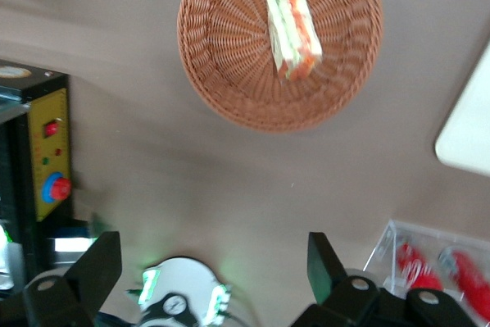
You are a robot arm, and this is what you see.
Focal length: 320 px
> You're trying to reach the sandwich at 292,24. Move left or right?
right
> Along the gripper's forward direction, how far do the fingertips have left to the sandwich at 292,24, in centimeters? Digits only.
27.3
